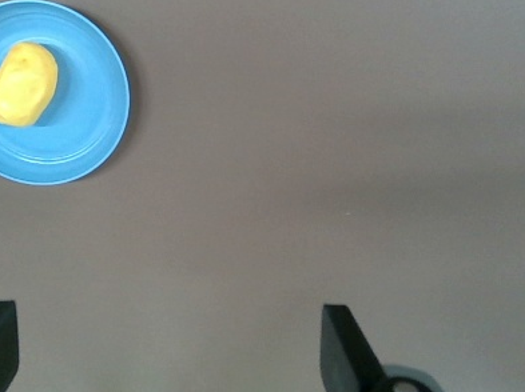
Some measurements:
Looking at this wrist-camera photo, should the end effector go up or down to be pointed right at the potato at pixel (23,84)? Go up to aim at the potato at pixel (23,84).
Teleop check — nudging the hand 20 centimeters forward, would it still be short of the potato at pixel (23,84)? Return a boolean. true
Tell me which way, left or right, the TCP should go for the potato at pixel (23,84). Going by the photo, left.
